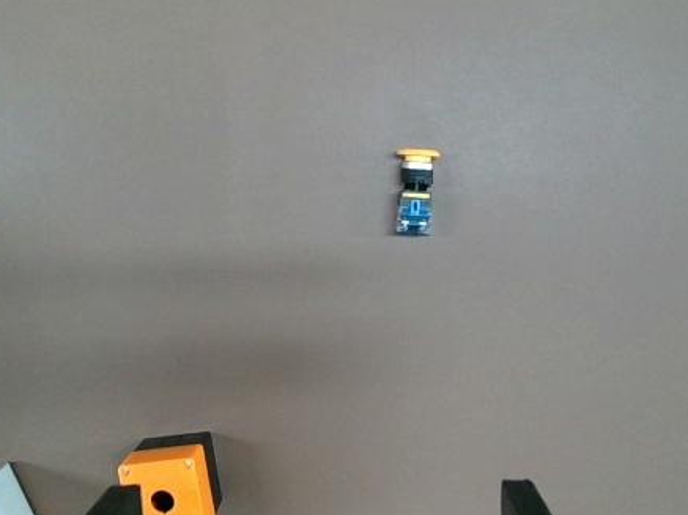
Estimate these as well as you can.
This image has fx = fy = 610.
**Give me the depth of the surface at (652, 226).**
566 mm

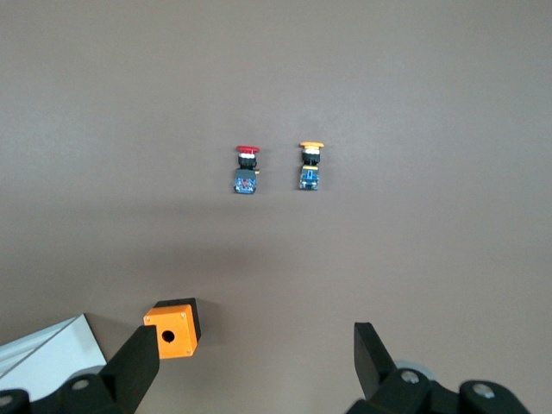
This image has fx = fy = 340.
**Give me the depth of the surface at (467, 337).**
603 mm

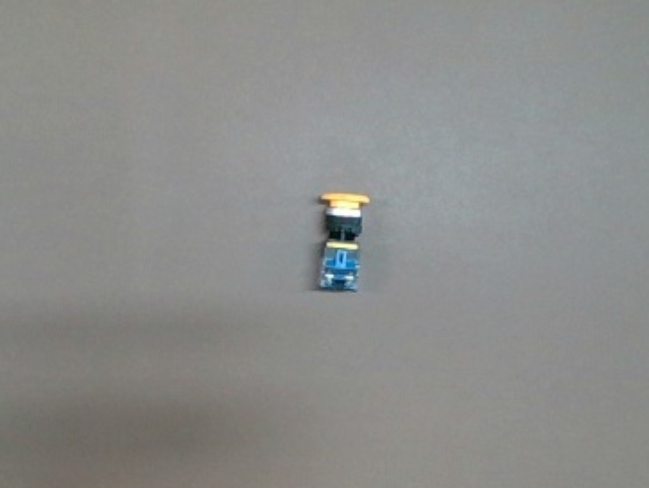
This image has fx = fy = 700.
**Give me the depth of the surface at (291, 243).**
582 mm

